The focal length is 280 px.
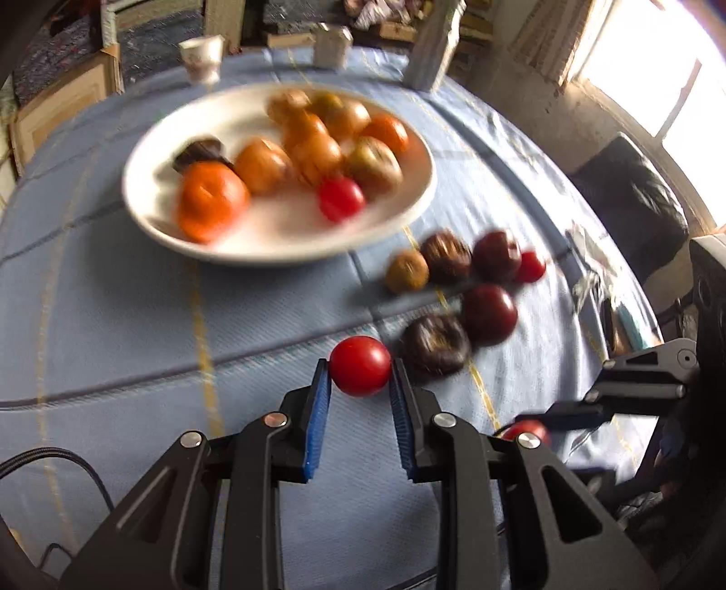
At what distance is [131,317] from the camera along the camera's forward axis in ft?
0.449

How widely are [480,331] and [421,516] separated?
116mm

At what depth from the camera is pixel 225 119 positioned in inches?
8.81

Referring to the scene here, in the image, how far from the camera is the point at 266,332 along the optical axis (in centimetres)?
15.4

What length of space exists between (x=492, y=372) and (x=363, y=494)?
0.114m

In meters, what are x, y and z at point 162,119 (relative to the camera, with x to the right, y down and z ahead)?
(-0.261, -0.239, 0.242)

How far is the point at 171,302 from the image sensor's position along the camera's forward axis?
14.9 centimetres

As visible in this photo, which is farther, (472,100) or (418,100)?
(472,100)

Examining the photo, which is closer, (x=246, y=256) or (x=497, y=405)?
(x=246, y=256)

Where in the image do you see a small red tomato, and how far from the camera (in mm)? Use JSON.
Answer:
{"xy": [360, 365], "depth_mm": 110}

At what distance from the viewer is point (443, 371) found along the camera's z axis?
141 mm

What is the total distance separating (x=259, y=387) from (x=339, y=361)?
57mm

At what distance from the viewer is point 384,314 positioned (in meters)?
0.175

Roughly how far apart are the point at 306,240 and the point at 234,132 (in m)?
0.167

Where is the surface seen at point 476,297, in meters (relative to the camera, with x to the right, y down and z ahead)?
(0.072, -0.001, 0.161)

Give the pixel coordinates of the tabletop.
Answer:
(113, 317)

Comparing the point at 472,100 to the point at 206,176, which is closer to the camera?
the point at 206,176

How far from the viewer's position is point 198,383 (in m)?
0.132

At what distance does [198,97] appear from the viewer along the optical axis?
0.909 feet
